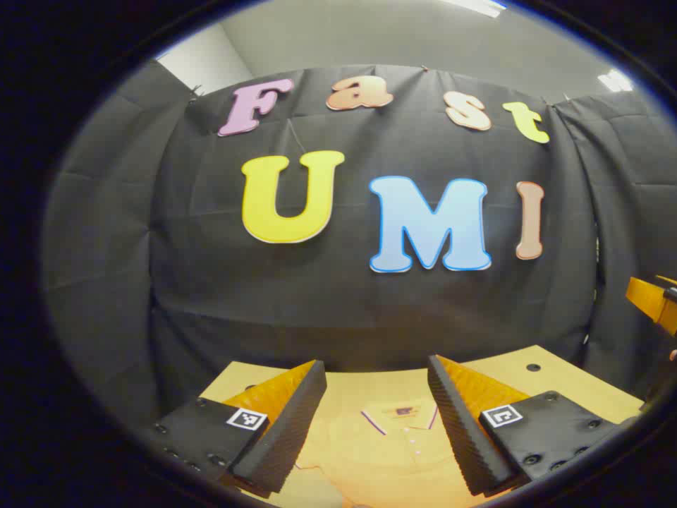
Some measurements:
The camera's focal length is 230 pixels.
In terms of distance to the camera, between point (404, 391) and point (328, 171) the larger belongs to point (328, 171).
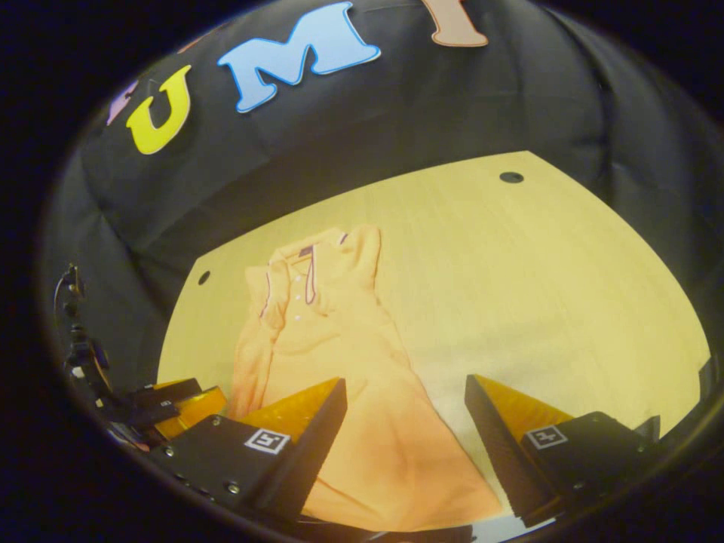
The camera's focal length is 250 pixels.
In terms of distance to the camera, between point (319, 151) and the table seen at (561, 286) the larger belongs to point (319, 151).
